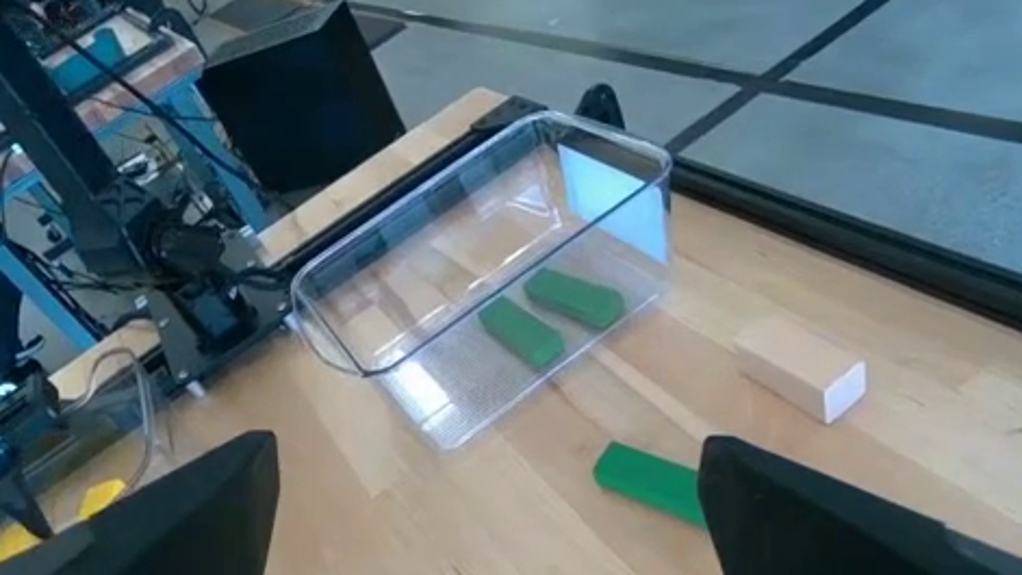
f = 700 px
In a horizontally mirrored copy of this shot, the pale tan wooden block seen at [795, 361] sits on which side of the green block seen at [528, 337], left or right?
Answer:
left
Working leftmost-first in the camera view, which should be grasped before the other, the green block seen at [528, 337] or the pale tan wooden block seen at [795, 361]?
Answer:
the green block
